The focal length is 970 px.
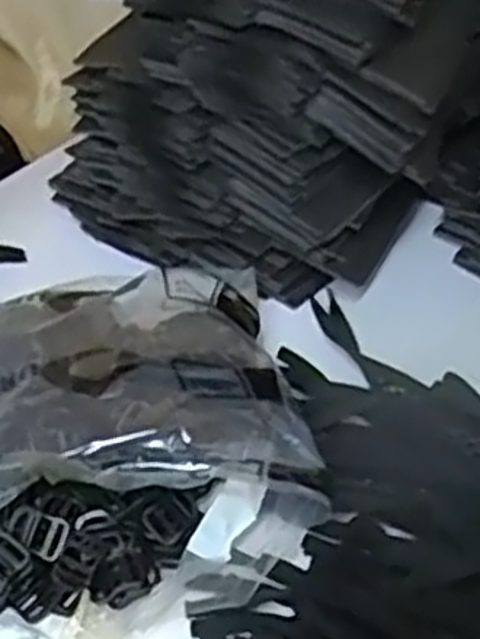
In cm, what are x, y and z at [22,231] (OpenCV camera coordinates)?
(-18.3, -7.3, 82.7)

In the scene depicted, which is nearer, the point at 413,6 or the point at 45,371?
the point at 45,371

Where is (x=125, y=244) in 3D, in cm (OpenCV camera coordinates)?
(-9.4, -6.0, 81.0)

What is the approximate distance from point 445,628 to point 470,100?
48.0 cm

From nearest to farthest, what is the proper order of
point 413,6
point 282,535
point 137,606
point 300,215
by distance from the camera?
point 137,606
point 282,535
point 413,6
point 300,215

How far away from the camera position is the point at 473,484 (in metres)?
0.583

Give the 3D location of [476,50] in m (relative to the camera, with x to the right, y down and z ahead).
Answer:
(0.182, -0.206, 0.802)

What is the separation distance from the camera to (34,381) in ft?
1.913

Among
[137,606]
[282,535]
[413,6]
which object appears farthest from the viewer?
[413,6]

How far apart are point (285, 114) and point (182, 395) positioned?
0.723ft

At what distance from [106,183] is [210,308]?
0.176 meters

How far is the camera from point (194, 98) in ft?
2.378

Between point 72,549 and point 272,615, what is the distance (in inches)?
4.92

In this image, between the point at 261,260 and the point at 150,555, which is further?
the point at 261,260

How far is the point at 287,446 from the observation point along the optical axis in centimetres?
57.1

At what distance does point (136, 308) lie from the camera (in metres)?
0.695

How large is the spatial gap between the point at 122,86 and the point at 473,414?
14.02 inches

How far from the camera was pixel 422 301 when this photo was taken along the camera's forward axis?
31.27 inches

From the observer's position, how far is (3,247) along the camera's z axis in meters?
0.801

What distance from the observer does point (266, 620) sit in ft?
1.824

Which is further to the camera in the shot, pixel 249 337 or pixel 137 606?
pixel 249 337

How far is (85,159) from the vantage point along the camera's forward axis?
2.656 ft

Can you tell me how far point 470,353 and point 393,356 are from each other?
0.197ft
